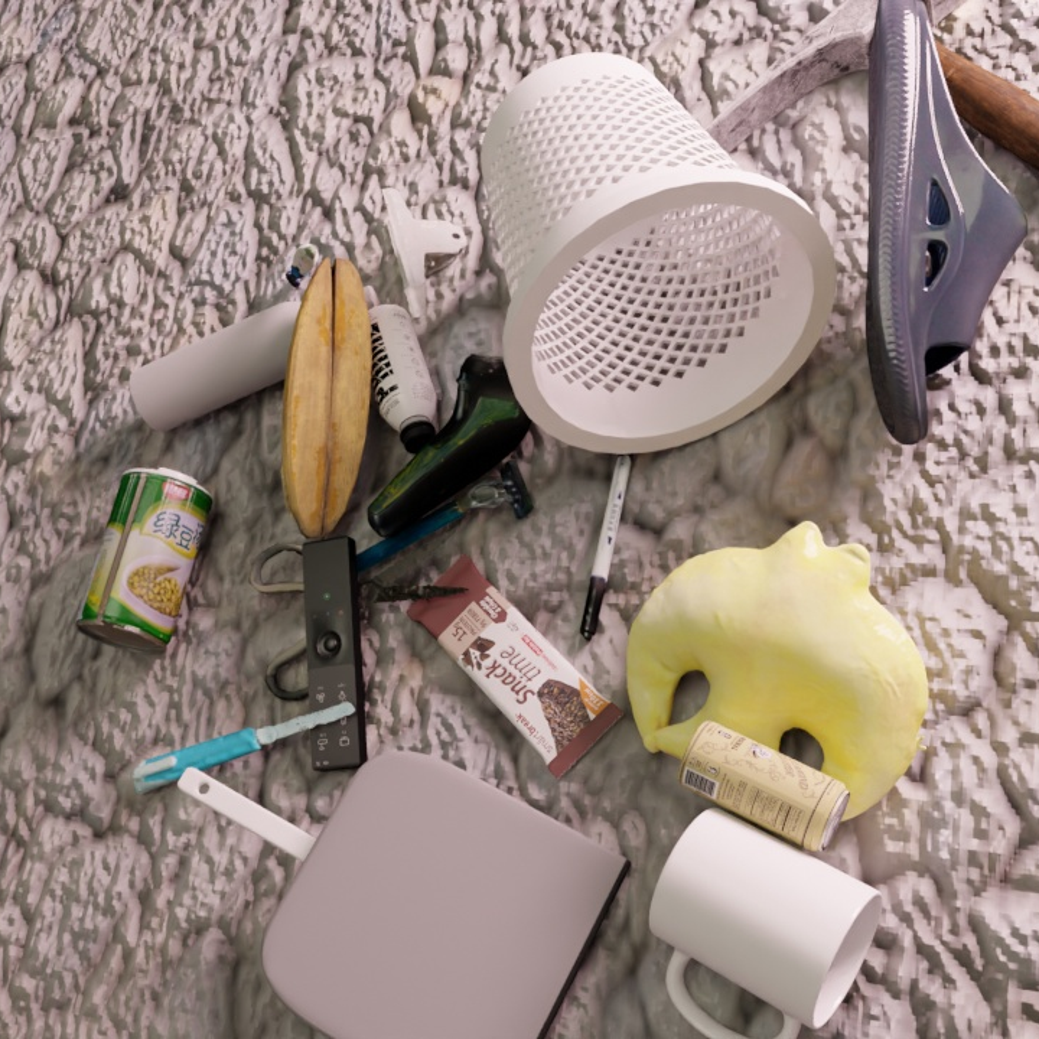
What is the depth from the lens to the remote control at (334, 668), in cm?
85.6
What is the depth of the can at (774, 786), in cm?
68.5
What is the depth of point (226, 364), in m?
0.961
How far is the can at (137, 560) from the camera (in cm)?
93.9
